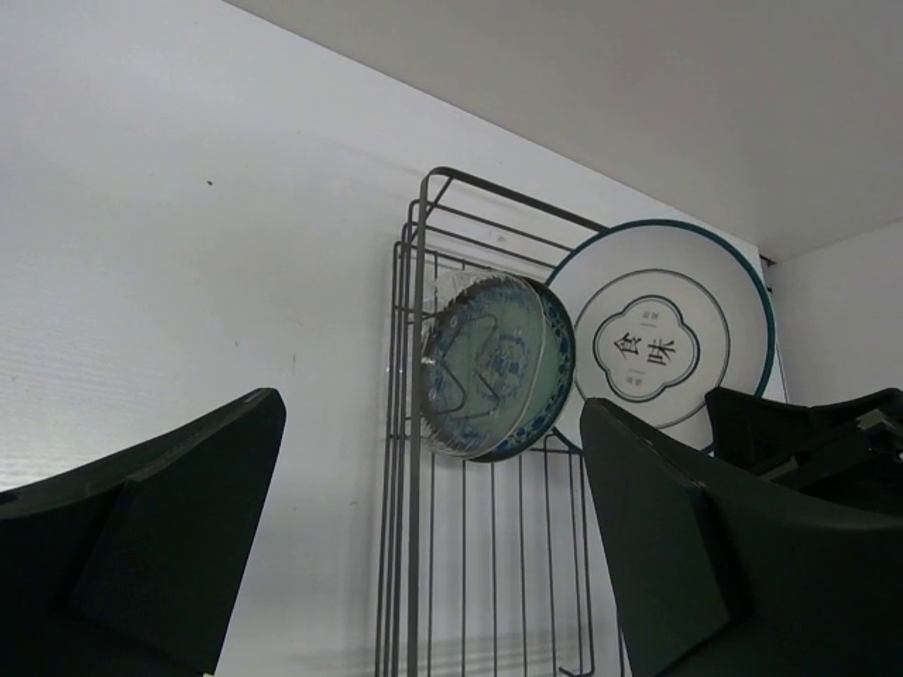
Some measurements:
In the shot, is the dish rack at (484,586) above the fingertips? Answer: No
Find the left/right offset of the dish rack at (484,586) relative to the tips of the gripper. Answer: Right 33 mm
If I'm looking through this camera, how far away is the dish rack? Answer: 467 mm
